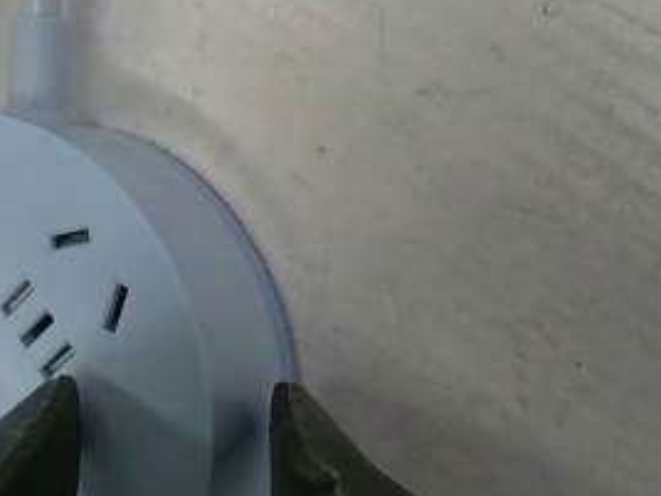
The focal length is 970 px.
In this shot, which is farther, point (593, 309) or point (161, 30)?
point (161, 30)

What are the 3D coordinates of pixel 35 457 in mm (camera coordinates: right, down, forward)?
(-35, 25, 109)

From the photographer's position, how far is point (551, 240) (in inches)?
5.83

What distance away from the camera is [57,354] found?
147 mm

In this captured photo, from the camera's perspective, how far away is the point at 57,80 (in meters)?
0.179

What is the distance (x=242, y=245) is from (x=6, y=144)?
42mm

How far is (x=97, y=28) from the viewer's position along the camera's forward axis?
17.9 centimetres

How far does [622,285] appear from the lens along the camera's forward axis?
14.4 centimetres

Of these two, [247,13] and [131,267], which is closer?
[131,267]

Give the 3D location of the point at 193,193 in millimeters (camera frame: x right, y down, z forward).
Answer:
(-23, -9, 162)

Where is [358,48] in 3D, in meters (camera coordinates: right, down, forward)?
(0.004, -0.032, 0.160)

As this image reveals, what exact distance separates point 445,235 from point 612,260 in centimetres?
2.5

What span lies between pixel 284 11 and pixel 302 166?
26 mm

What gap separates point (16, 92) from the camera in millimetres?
179

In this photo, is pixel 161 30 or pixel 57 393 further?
pixel 161 30

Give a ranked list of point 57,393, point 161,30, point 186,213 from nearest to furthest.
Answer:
point 57,393, point 186,213, point 161,30

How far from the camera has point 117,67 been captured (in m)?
0.178

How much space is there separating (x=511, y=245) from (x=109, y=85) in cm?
7.9

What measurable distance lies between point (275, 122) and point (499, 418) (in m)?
0.061

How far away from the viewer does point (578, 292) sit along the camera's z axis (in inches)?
5.77

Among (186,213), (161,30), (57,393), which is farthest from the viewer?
(161,30)

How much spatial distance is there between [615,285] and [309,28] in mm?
64

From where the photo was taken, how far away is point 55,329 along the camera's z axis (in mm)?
147
